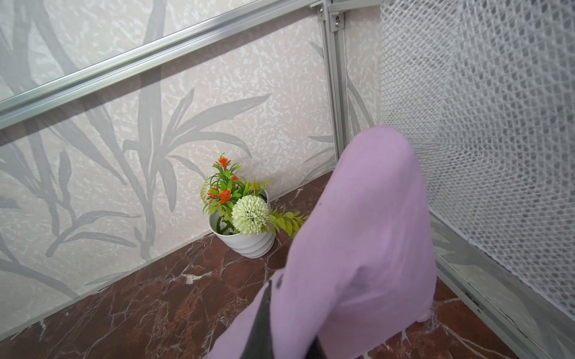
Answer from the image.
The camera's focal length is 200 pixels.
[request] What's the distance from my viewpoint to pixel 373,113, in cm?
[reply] 41.1
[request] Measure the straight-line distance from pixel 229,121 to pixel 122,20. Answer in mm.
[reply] 219
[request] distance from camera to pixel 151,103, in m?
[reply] 0.380
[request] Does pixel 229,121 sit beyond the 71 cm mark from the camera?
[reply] no
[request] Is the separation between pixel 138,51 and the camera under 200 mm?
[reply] no
